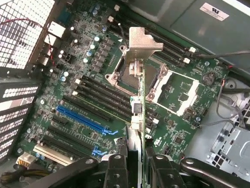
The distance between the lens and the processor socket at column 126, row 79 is 0.300 m.
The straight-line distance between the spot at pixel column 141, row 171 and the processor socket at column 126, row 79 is 0.192 m.
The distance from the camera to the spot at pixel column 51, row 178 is 0.083 m.
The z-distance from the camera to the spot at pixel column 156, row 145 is 0.313 m.
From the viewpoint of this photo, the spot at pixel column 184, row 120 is 0.311 m away.
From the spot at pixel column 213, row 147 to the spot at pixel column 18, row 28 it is 0.380 m.
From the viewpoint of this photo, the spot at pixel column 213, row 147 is 0.333 m away.
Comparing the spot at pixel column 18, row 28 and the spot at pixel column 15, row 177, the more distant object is the spot at pixel column 15, row 177.
